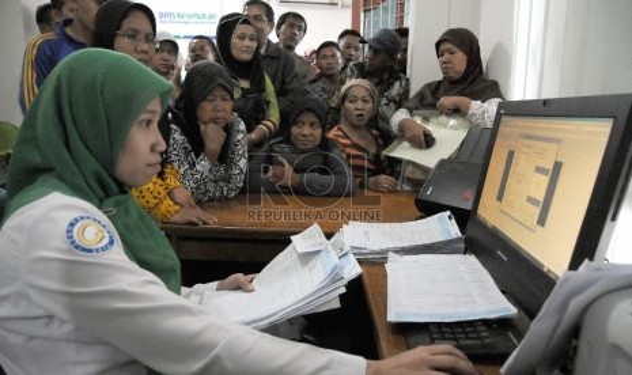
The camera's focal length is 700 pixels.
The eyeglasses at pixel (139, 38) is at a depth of 251.6 cm.
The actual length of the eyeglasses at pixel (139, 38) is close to 15.1 cm.
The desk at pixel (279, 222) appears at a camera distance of 234.3 cm.
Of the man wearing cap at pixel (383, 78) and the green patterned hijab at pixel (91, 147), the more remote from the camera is the man wearing cap.
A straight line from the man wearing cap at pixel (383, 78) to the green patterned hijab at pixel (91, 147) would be 226.3 cm long.
